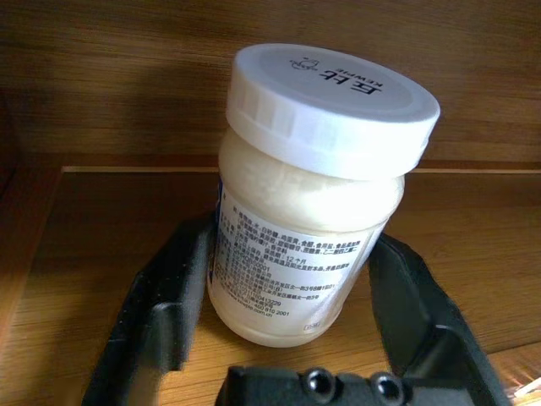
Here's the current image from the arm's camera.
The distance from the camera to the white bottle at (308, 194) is 7.4cm.
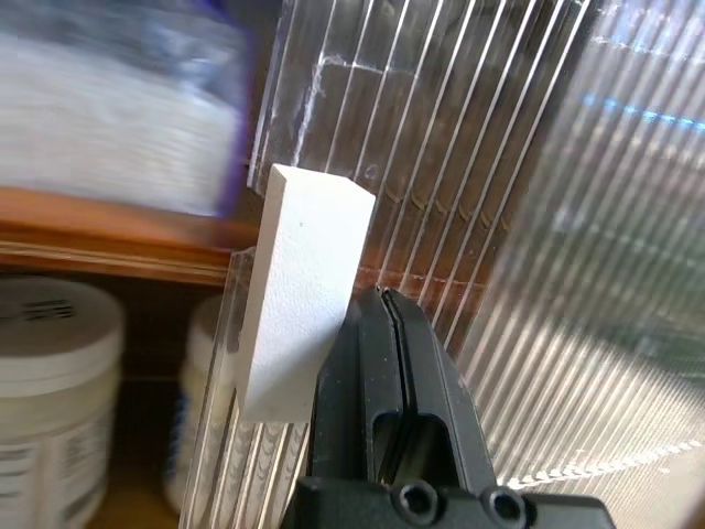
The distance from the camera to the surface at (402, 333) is 8.6cm.
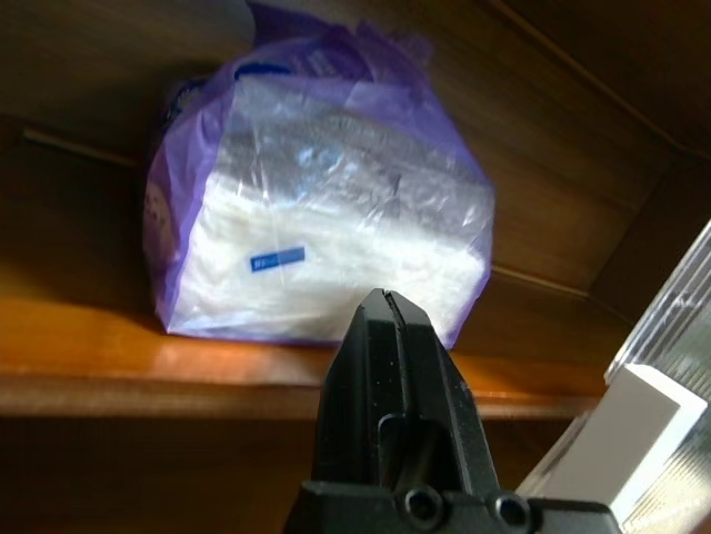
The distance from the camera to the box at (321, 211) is 11.2cm.
